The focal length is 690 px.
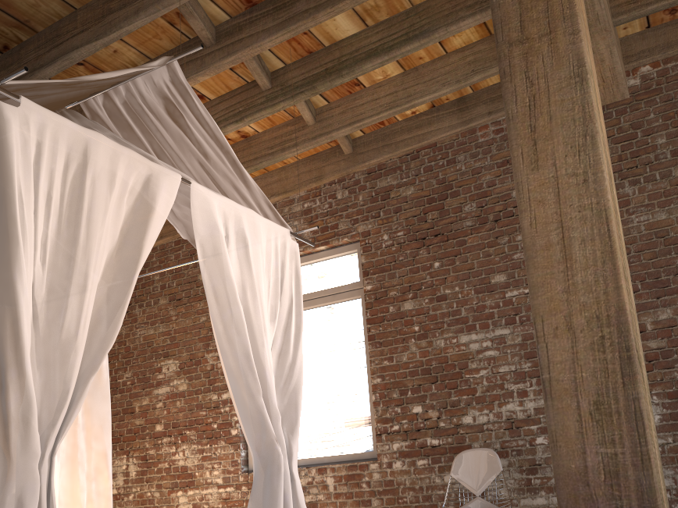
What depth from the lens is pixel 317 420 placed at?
5561 mm

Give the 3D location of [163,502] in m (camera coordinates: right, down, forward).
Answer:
(-1.57, 2.22, 6.02)

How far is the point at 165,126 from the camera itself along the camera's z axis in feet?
11.5

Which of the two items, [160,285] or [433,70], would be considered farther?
[160,285]

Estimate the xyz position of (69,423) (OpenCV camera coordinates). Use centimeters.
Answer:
(-89, 56, 225)

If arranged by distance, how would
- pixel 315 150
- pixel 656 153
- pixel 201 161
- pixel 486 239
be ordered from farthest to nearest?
1. pixel 315 150
2. pixel 486 239
3. pixel 656 153
4. pixel 201 161

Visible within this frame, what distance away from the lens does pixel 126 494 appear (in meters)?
6.25

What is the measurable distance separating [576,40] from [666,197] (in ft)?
8.70

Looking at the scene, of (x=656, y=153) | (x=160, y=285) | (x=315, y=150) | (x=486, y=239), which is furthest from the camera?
(x=160, y=285)

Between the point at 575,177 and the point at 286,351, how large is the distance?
179 cm

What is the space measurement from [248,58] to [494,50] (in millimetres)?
1657

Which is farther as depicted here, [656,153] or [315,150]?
[315,150]

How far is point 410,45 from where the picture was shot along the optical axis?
439cm

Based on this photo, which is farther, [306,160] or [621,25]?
[306,160]

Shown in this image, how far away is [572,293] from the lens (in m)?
2.13

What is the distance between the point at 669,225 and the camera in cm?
452

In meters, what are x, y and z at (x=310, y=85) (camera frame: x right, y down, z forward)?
(-0.19, -1.10, 4.71)

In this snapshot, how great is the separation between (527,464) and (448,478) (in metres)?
0.58

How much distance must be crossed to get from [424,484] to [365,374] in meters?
1.01

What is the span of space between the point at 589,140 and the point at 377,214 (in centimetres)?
346

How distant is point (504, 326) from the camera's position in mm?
4895

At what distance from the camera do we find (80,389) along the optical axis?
2.34 m

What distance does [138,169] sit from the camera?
2.84m
